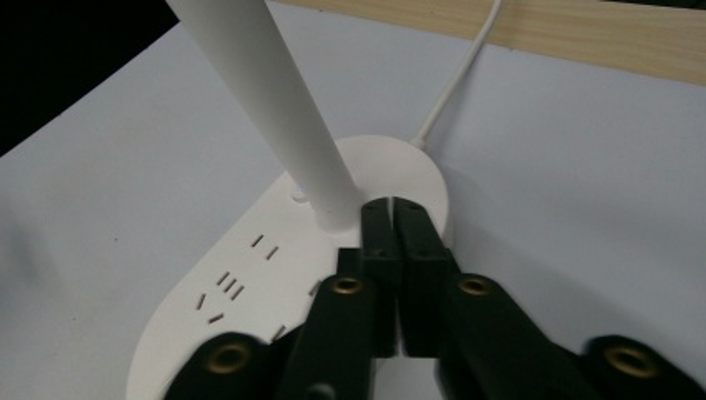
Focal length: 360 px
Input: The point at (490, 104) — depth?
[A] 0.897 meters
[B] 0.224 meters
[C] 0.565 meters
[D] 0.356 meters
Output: [B]
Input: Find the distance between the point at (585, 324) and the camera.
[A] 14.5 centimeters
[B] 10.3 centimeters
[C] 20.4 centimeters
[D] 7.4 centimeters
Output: [A]
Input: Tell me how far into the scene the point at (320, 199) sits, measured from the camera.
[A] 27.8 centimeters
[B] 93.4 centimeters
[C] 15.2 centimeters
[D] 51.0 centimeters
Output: [C]
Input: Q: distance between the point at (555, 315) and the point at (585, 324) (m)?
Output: 0.011 meters.
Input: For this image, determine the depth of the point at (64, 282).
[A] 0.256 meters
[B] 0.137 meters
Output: [A]
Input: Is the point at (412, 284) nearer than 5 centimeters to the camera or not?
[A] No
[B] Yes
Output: [A]
